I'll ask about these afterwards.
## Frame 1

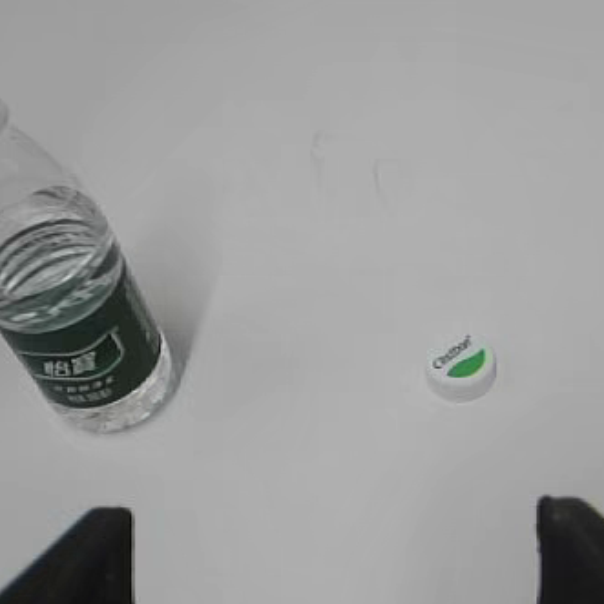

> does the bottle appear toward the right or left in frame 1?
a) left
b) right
a) left
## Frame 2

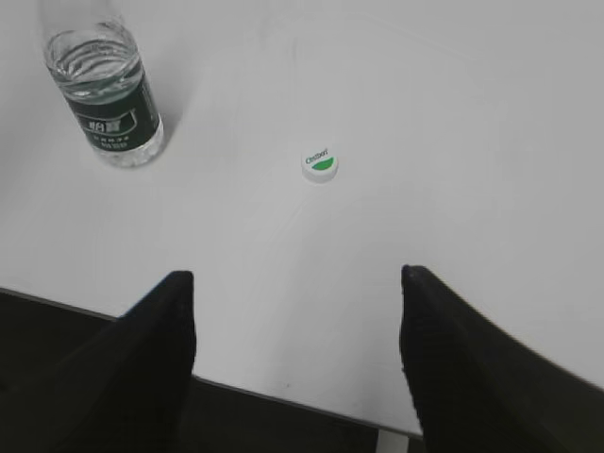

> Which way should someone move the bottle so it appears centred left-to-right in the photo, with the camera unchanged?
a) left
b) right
b) right
